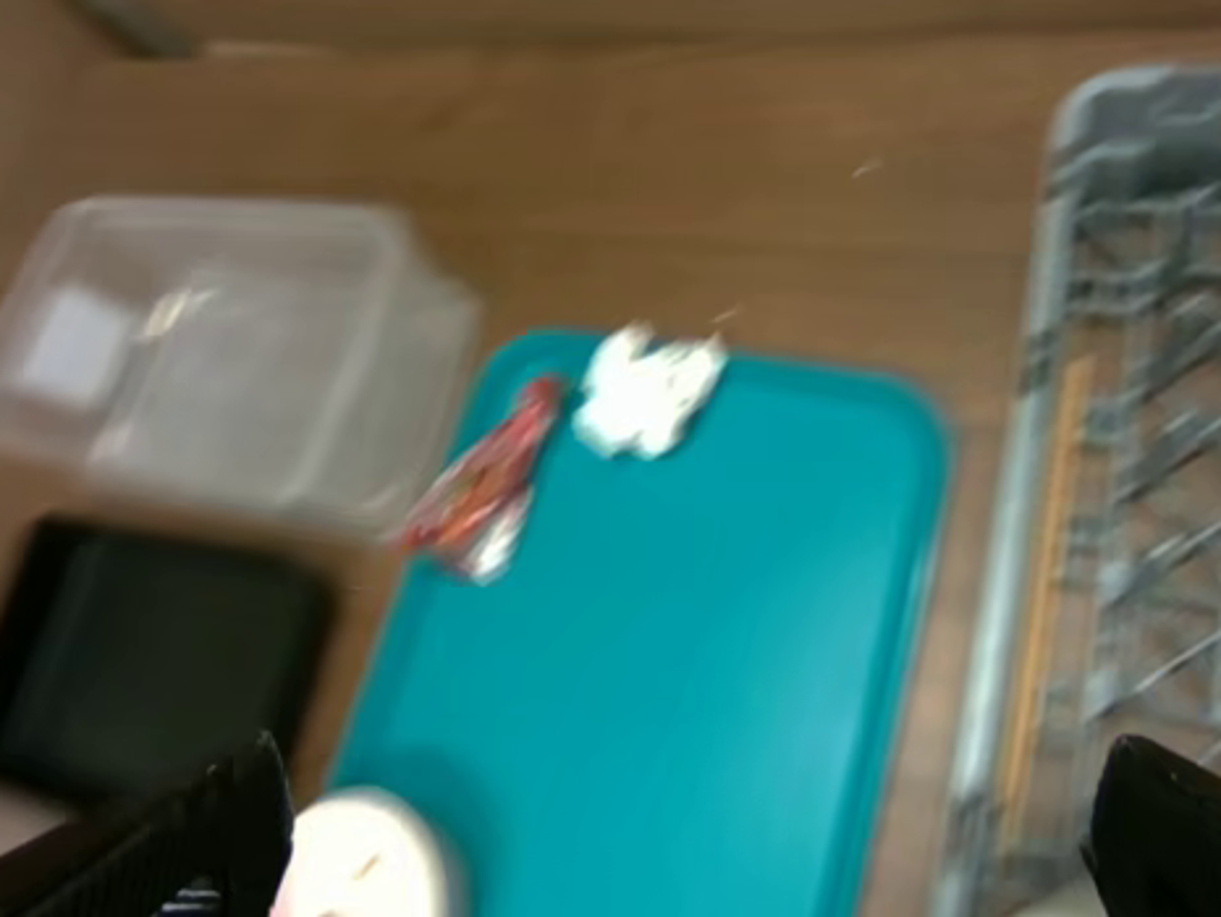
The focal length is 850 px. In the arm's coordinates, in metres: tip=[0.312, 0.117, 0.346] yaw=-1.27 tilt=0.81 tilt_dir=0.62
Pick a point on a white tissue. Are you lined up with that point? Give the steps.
White tissue: pixel (645, 389)
Spot straight below the gripper: (913, 763)
Gap right in the picture ≈ -0.131 m
Gap up in the picture ≈ 0.202 m
Picture right, in the arm's axes = (cos(yaw), sin(yaw)) = (cos(-1.27), sin(-1.27)) = (0.296, -0.955)
Picture up, in the arm's axes = (-sin(yaw), cos(yaw)) = (0.955, 0.296)
Move = gap right × picture right + gap up × picture up = -0.131 × (0.296, -0.955) + 0.202 × (0.955, 0.296) = (0.154, 0.185) m
New position = tip + move = (0.312, 0.117) + (0.154, 0.185) = (0.466, 0.302) m
Length of the move = √(0.154² + 0.185²) = 0.241 m
Lined up (within 0.02 m)? 0.241 ≥ 0.02, so no
